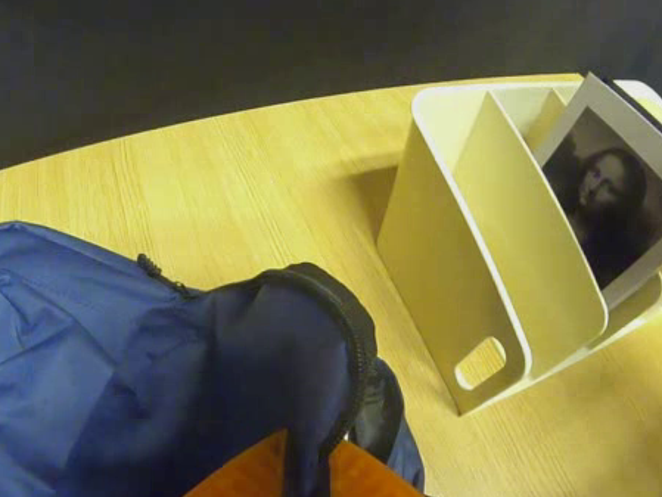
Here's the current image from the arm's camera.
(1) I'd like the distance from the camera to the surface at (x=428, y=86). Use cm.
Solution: 66.3 cm
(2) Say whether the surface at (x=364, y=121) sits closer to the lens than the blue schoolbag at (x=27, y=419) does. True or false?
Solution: false
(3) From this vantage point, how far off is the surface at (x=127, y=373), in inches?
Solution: 11.7 in
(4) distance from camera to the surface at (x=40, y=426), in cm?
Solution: 26.4 cm
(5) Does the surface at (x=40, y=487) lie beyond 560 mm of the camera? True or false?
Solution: false
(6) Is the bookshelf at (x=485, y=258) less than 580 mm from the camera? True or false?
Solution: true
